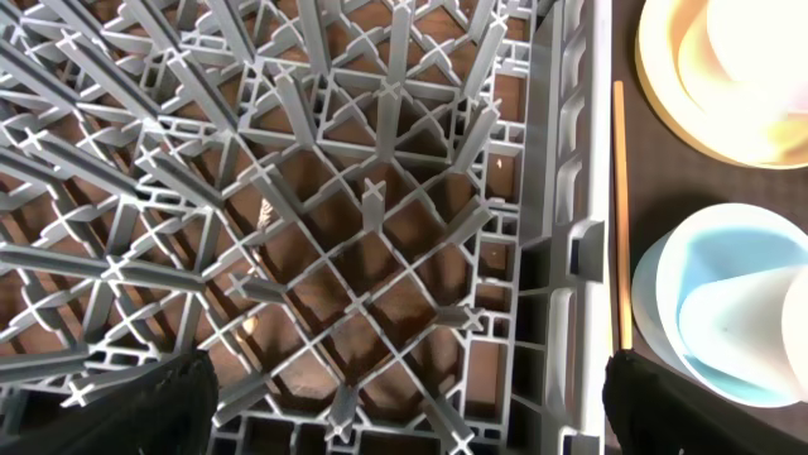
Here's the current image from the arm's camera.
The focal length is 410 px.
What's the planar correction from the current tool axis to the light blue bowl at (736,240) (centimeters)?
21.7 cm to the right / 5.3 cm down
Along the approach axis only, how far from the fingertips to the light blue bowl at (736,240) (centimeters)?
16.6 cm
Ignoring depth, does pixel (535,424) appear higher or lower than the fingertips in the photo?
lower
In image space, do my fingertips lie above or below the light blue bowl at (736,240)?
below
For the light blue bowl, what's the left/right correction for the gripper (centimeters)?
21.7 cm to the right
